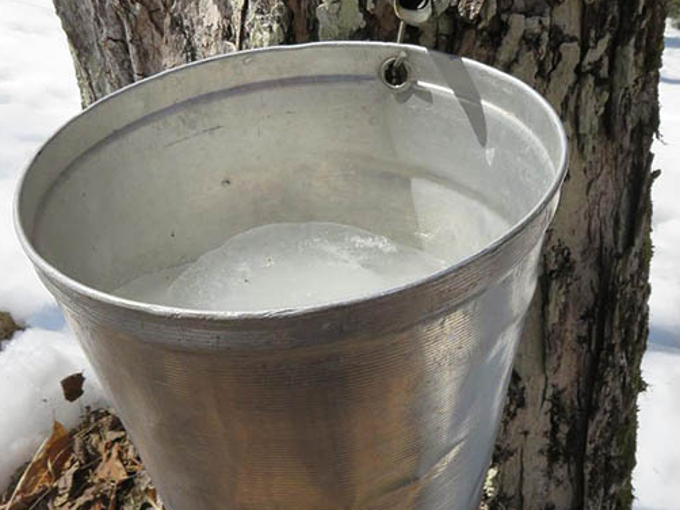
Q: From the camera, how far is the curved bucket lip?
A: 48.2 centimetres
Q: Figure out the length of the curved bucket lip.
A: 23.6 centimetres
